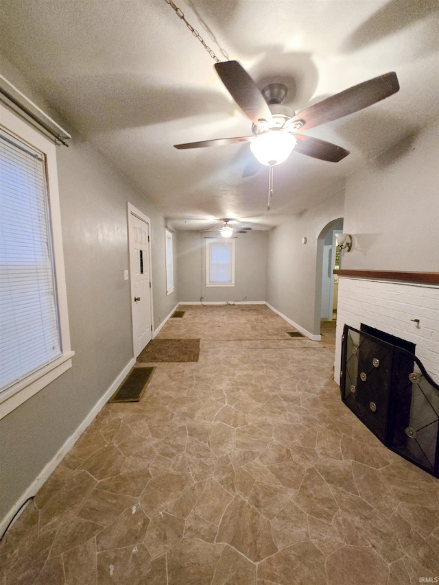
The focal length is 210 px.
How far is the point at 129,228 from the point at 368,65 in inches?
104

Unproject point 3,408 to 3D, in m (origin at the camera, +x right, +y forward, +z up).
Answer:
(-1.14, 1.11, -0.61)

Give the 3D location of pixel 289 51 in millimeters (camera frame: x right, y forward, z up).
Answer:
(364, 1104, 1263)

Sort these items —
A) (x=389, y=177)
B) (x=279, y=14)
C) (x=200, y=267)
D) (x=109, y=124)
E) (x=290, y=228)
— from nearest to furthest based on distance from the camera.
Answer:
(x=279, y=14)
(x=109, y=124)
(x=389, y=177)
(x=290, y=228)
(x=200, y=267)

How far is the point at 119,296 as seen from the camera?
99.3 inches

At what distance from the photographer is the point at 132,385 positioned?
2521 millimetres

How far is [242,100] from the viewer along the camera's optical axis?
1064mm

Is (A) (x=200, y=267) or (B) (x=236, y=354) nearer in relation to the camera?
(B) (x=236, y=354)

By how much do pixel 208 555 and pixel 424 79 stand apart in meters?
2.91

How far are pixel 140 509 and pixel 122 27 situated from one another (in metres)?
2.55

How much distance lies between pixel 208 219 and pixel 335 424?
4.60 metres

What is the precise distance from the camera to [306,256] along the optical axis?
4.17m

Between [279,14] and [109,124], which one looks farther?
[109,124]

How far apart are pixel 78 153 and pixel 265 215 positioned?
3.77 meters

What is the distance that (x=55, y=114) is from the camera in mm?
1528

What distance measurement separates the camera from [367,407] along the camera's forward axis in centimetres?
191

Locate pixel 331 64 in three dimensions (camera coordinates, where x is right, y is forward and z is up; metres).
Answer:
(0.63, 1.18, 1.28)

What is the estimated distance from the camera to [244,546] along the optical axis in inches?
42.3

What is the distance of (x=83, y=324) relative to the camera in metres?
1.82

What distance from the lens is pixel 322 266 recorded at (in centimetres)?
375

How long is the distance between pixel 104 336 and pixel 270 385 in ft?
6.36

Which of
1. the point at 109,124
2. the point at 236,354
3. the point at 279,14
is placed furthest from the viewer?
the point at 236,354
